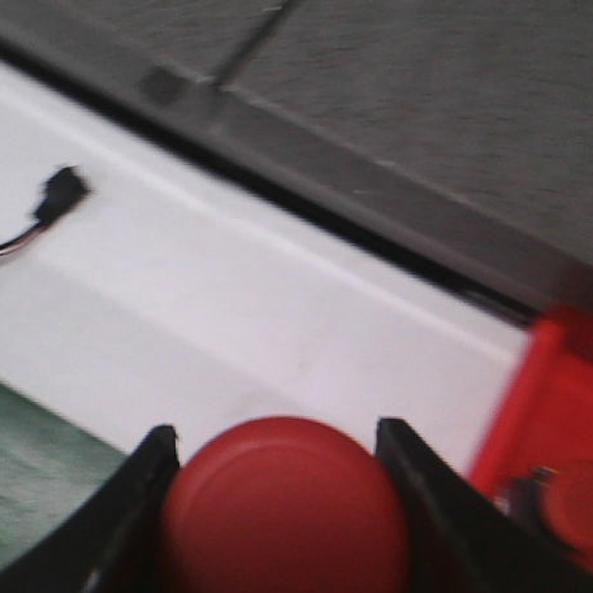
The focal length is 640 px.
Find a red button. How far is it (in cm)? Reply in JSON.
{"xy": [285, 529], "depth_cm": 8.5}
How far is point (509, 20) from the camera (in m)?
0.36
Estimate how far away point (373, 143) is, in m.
0.32
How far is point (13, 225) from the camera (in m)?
0.40
